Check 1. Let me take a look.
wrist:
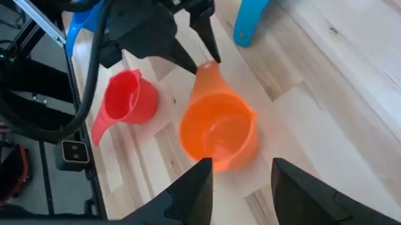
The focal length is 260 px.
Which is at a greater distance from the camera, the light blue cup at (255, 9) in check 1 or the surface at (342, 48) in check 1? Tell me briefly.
The light blue cup at (255, 9) in check 1 is the more distant one.

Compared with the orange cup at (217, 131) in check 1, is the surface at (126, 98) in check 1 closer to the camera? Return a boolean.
False

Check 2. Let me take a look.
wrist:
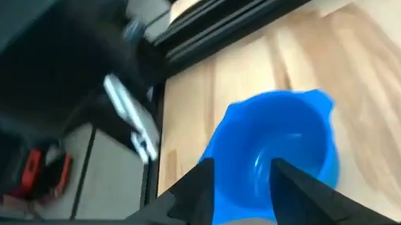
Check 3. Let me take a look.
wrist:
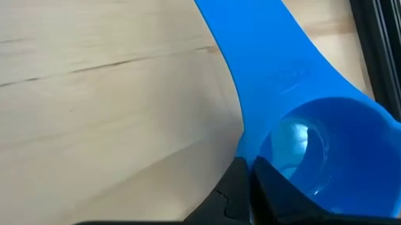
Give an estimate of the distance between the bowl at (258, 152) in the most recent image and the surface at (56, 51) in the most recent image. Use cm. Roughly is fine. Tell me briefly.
Looks like 9cm.

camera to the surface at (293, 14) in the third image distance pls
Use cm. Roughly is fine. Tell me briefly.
Approximately 19cm.

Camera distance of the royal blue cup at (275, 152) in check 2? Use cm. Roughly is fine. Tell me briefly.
It's about 19cm away.

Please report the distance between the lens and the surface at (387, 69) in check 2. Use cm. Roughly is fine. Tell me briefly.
The surface at (387, 69) in check 2 sits about 17cm away.

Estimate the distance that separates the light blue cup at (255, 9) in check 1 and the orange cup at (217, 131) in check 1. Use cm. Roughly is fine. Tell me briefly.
About 16cm, straight-line.

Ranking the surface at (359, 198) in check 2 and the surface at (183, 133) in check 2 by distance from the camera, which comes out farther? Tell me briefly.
The surface at (183, 133) in check 2 is the more distant one.

